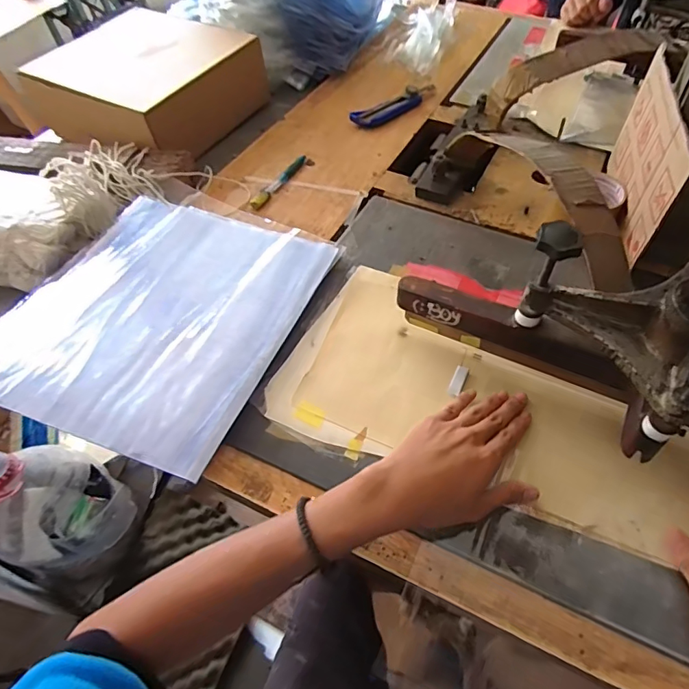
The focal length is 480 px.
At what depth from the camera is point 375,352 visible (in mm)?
501

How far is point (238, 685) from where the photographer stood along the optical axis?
1.088 m

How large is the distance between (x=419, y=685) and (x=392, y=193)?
1.035m

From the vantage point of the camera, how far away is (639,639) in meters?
0.341

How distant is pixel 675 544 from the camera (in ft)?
1.184

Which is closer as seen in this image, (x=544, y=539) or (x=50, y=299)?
(x=544, y=539)

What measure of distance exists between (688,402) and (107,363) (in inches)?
20.01

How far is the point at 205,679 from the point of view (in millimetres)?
1046

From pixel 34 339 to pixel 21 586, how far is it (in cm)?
98.5

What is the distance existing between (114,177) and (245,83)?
268 mm

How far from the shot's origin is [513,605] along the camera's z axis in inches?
14.23

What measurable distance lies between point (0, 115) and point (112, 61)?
168.4cm

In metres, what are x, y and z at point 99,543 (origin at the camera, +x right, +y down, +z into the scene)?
(-0.520, 0.427, 1.084)

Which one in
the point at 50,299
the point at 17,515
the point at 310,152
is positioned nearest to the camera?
the point at 50,299

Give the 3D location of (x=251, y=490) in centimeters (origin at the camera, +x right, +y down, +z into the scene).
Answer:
(-8.0, 12.8, 43.2)

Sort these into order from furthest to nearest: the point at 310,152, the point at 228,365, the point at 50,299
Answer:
the point at 310,152 > the point at 50,299 > the point at 228,365

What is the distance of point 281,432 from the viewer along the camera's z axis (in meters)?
0.463

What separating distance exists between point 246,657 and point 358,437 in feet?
3.062

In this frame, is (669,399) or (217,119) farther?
(217,119)

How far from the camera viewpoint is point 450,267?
22.85 inches

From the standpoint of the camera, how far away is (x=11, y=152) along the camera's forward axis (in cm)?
74.1

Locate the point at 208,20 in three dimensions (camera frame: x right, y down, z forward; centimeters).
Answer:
(-22.8, -55.4, 85.6)

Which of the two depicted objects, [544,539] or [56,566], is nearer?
[544,539]
